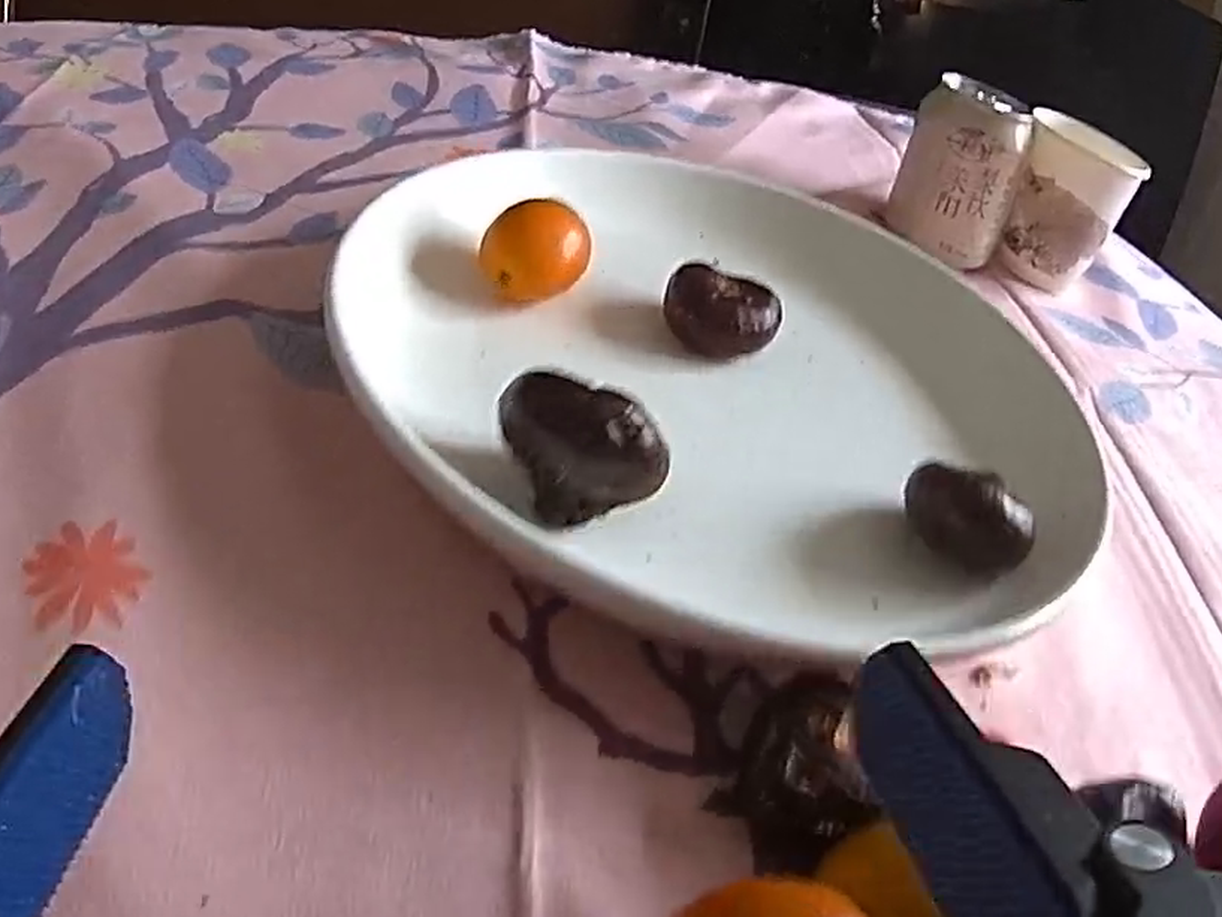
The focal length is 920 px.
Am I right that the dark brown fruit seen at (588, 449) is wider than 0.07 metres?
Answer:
no
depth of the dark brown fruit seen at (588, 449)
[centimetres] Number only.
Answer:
21.5
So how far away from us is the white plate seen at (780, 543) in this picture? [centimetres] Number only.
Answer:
24.0
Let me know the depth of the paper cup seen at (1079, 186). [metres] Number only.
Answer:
0.391
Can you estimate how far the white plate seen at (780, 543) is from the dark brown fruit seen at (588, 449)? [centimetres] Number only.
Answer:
6.7
